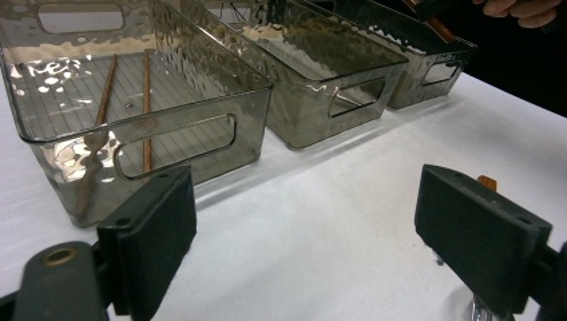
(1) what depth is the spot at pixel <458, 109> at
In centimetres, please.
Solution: 42.8 cm
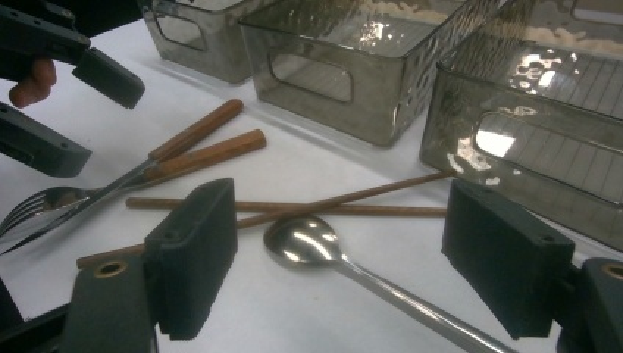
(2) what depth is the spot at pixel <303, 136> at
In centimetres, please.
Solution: 27.7 cm
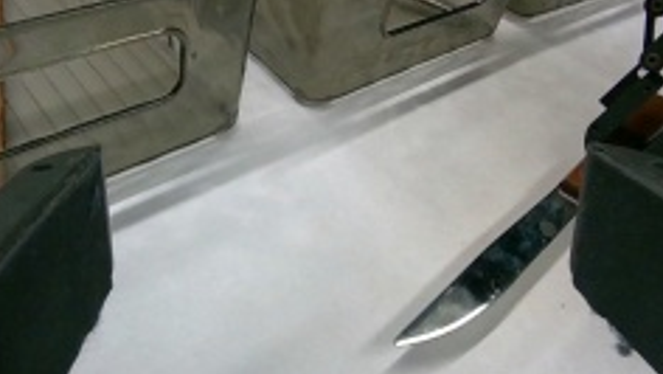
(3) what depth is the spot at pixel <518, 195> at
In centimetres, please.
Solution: 27.1 cm
